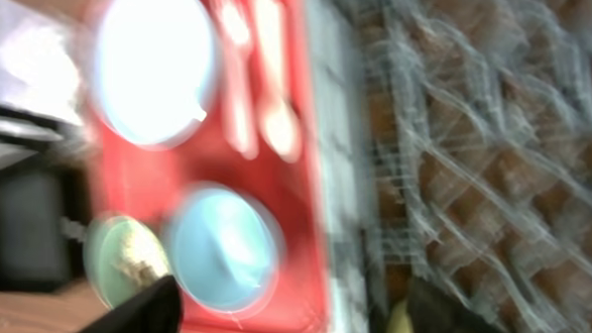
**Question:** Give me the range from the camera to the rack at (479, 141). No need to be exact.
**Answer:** 10 inches

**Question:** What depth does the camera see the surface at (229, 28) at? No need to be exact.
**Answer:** 13 inches

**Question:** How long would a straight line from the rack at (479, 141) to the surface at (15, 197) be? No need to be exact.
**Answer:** 26 inches

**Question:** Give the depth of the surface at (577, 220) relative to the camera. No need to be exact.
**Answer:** 9 inches

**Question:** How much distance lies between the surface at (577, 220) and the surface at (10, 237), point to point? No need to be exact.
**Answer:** 29 inches

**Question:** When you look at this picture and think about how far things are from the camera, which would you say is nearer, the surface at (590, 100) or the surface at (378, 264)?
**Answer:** the surface at (590, 100)

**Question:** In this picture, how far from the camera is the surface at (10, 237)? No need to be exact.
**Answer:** 21 inches

